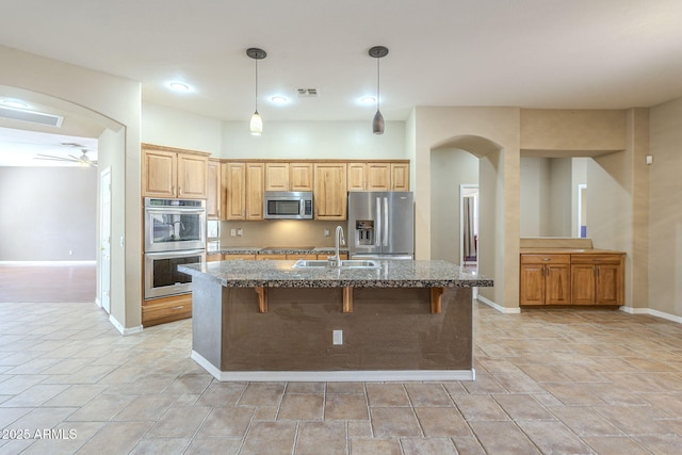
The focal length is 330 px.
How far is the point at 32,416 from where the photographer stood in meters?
2.20

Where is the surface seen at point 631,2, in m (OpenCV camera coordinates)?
(2.22, -1.72, 2.49)

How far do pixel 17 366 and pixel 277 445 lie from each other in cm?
277

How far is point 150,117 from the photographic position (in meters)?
4.73

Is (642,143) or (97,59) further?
(642,143)

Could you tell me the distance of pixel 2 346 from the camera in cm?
341

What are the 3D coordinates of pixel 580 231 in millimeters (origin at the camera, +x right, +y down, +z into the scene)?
(4777, 85, 6508)

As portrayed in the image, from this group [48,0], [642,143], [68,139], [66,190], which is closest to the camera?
[48,0]

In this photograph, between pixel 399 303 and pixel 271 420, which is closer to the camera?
pixel 271 420

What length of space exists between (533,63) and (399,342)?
126 inches

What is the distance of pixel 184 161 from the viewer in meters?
4.39

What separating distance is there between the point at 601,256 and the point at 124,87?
683 cm

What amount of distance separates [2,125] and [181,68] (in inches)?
112

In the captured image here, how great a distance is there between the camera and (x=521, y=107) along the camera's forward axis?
187 inches

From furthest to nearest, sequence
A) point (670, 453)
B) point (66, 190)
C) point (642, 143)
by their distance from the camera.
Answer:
point (66, 190)
point (642, 143)
point (670, 453)

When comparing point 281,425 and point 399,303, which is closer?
point 281,425

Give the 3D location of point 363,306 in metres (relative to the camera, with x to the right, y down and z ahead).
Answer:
(0.19, 0.66, 2.75)

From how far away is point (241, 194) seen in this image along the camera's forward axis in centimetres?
525

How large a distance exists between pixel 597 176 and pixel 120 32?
22.0 ft

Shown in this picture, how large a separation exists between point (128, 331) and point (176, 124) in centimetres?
305

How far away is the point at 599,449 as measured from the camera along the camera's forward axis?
1.88m

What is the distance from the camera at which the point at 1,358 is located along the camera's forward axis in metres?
3.13

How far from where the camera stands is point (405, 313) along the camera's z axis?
9.02 feet
